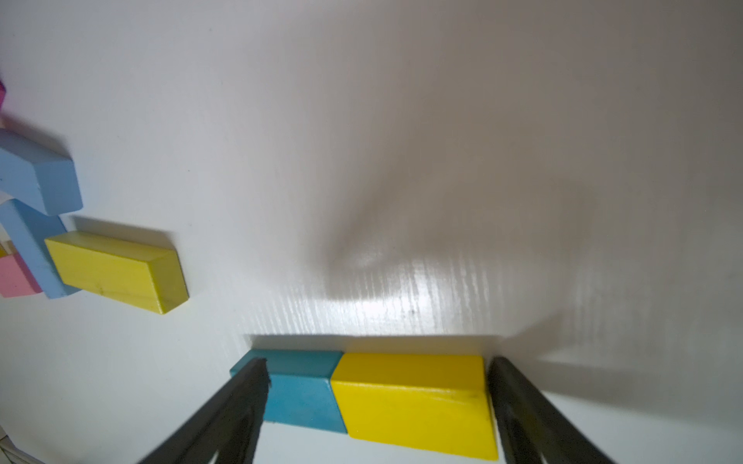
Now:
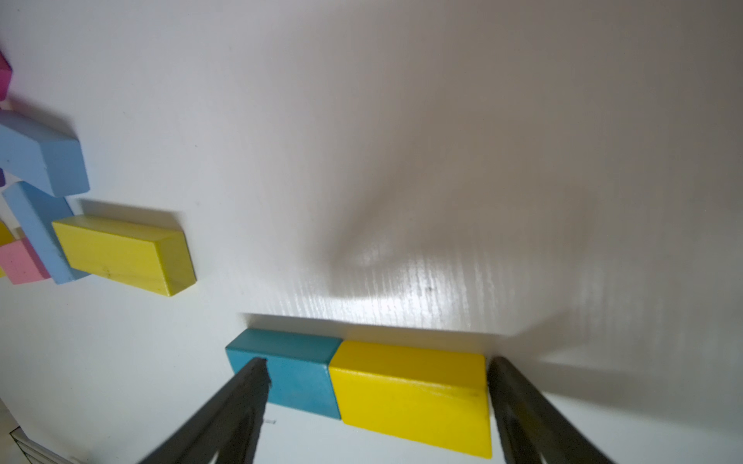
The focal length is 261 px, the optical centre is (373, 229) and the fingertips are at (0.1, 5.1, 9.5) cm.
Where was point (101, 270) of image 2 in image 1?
[93, 287]
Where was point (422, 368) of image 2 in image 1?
[420, 375]
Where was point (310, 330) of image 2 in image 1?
[311, 346]
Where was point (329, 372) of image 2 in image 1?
[332, 386]
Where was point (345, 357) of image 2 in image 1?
[346, 369]
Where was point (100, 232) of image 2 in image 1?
[93, 251]
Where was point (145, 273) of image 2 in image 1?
[138, 291]
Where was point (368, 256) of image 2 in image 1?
[366, 267]
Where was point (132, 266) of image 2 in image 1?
[125, 284]
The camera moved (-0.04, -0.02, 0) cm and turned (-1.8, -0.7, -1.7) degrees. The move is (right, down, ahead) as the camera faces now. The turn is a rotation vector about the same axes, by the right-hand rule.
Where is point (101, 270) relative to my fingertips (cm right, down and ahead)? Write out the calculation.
In image 1: (93, 287)
Lens distortion: small
Corrected for the turn = (93, 287) rotated by (1.8, 0.7, 1.7) degrees = (100, 270)
Parallax in x = 100 − 101 = -1 px, too small to triangulate
Estimated depth ≈ 13.8 cm
Right of the camera ≈ -14.5 cm
Down from the camera ≈ 2.0 cm
Offset = (right, down, depth) − fingertips = (-14.5, 2.0, 13.8) − (0.1, 5.1, 9.5) = (-14.6, -3.1, 4.3) cm
If I closed now, would that point be between the fingertips? no
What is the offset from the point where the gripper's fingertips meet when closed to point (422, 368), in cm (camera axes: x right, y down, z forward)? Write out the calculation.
In image 1: (420, 375)
Lens distortion: small
Corrected for the turn = (420, 375) rotated by (1.8, 0.7, 1.7) degrees = (418, 366)
Parallax in x = 418 − 422 = -4 px, too small to triangulate
Estimated depth ≈ 9.3 cm
Right of the camera ≈ 1.8 cm
Down from the camera ≈ 4.6 cm
Offset = (right, down, depth) − fingertips = (1.8, 4.6, 9.3) − (0.1, 5.1, 9.5) = (1.7, -0.5, -0.2) cm
If I closed now, would that point be between the fingertips? yes
